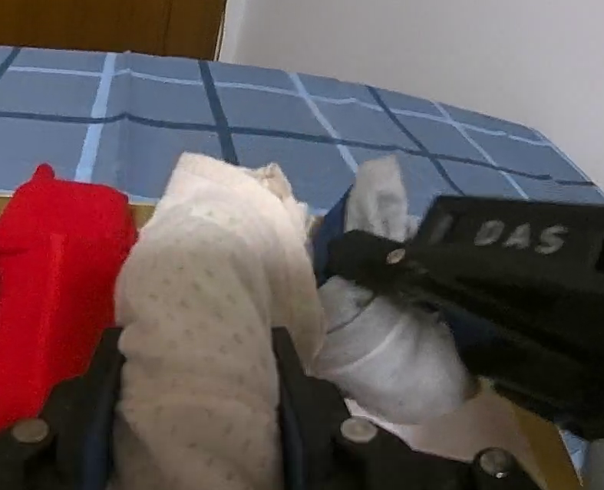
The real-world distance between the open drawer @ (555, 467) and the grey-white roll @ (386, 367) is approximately 4.6 in.
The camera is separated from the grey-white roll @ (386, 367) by 6.3 in.
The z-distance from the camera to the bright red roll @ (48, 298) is 5.4 in.
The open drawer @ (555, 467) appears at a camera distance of 7.2 in.
